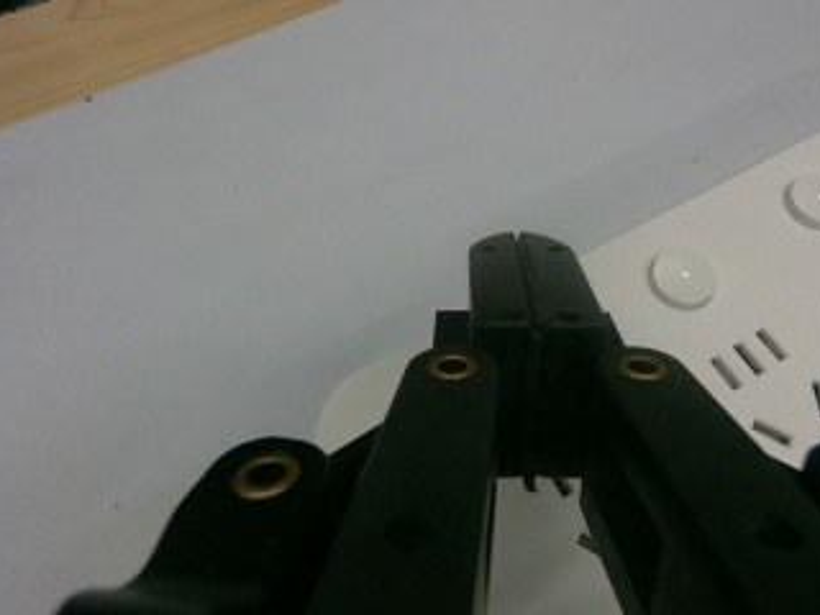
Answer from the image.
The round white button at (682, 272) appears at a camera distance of 12.9 cm.
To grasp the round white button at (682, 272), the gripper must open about 1.5 cm.
